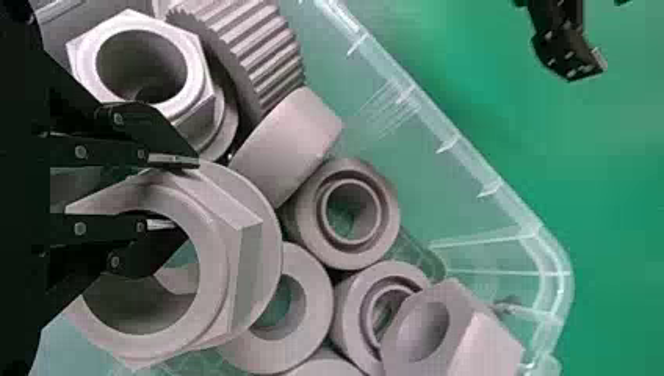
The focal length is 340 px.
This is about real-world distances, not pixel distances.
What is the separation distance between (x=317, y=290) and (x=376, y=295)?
0.053m

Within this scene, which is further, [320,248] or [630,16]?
[630,16]

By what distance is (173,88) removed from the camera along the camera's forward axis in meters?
0.253

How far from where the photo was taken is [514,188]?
0.447 meters

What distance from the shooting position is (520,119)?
47.5cm

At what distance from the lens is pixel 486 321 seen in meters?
0.218

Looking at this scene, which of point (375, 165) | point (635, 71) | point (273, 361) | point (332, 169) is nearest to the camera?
point (273, 361)

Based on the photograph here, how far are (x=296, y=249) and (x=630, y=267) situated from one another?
53.0 cm

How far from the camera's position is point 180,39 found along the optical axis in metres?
0.217

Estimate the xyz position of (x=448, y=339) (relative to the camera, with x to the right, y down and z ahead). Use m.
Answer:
(0.076, 0.098, 0.222)

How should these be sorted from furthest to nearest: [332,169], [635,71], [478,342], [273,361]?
[635,71] > [332,169] > [273,361] > [478,342]

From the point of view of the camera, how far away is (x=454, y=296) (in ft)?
0.809

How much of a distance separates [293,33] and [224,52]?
0.054m

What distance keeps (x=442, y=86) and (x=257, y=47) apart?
282mm

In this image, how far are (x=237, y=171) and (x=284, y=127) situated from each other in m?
0.044

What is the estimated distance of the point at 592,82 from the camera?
0.549 metres

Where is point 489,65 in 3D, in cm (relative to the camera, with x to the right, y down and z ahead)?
(21.9, -17.7, 47.2)

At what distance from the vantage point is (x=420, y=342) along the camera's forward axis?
24.7 cm

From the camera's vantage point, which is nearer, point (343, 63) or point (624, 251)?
point (343, 63)

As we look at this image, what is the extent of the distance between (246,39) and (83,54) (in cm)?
9.6

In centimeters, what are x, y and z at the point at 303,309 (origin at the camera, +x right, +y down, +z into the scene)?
(-2.4, 9.4, 27.0)

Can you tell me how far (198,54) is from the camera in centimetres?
21.9

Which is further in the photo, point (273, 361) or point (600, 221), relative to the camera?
point (600, 221)
